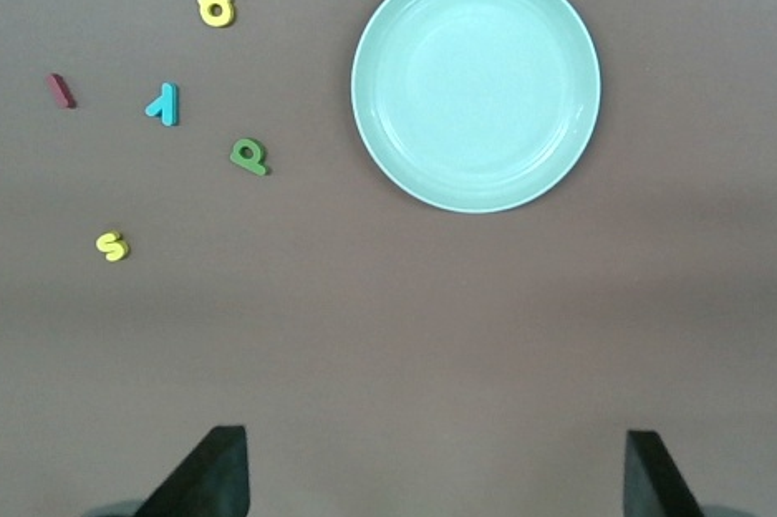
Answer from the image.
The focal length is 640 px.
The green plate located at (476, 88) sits 53 cm from the camera.
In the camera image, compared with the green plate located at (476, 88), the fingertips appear lower.
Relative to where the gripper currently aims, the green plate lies 1 cm right and 12 cm up.
